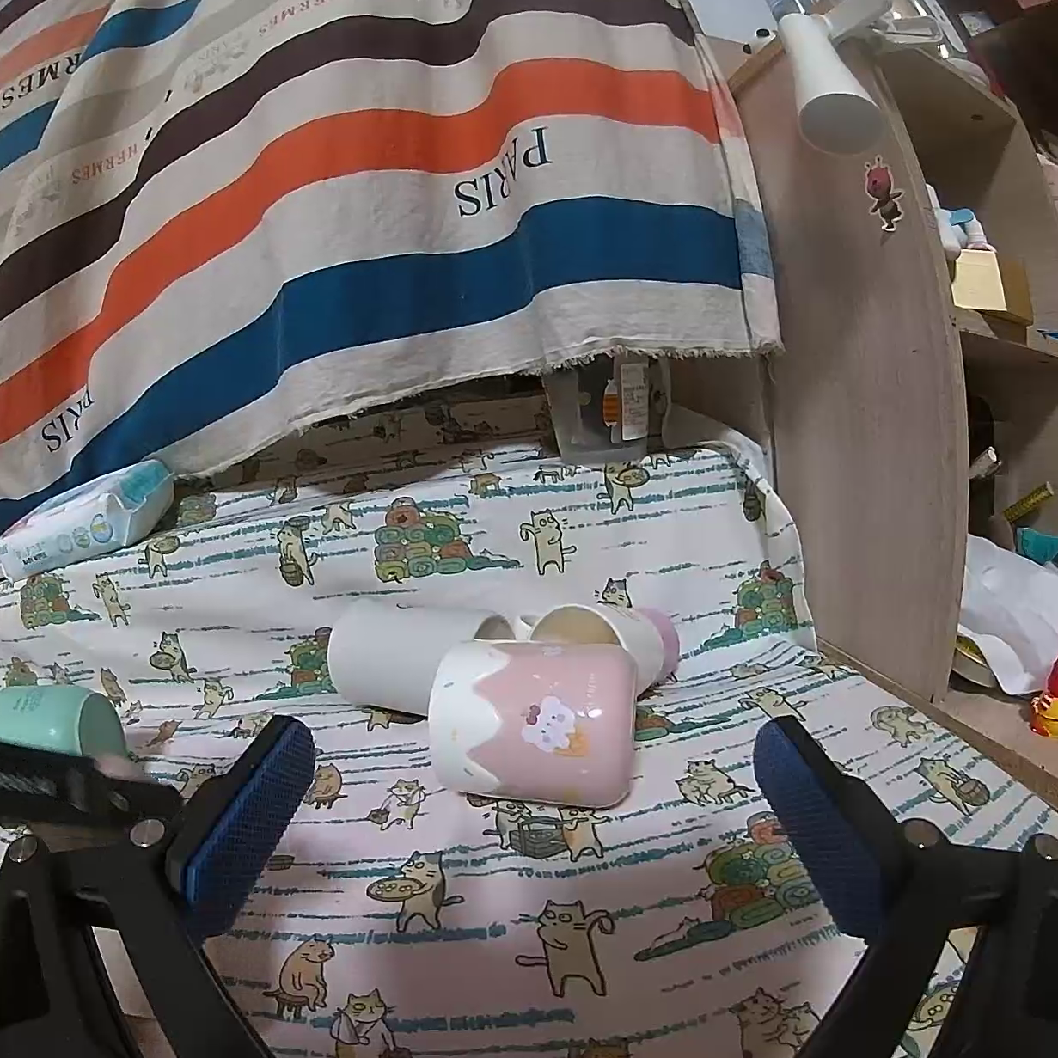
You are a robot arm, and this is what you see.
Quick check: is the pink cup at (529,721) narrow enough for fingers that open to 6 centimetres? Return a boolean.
false
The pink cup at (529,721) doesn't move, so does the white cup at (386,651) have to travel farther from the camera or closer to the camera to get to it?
closer
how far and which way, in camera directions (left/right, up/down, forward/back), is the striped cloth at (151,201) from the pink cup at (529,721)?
left by 36.0 centimetres, up by 41.3 centimetres, forward by 7.8 centimetres
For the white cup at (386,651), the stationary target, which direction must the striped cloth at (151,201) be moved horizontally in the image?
right
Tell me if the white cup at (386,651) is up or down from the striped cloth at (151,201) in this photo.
down
